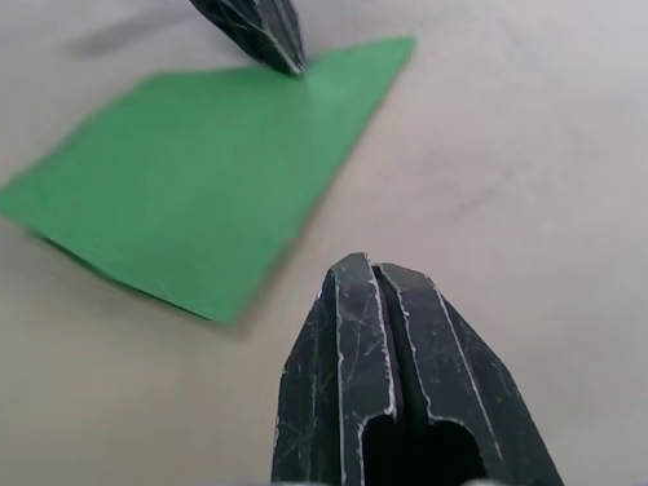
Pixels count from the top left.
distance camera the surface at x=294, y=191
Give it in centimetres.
15.5 centimetres
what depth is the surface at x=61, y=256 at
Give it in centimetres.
14.2 centimetres
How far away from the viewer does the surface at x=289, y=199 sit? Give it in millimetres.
153 millimetres
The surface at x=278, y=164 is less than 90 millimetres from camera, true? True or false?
false
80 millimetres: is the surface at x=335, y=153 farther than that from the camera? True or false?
true
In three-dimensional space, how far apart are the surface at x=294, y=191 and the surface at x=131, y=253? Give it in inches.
2.0 inches
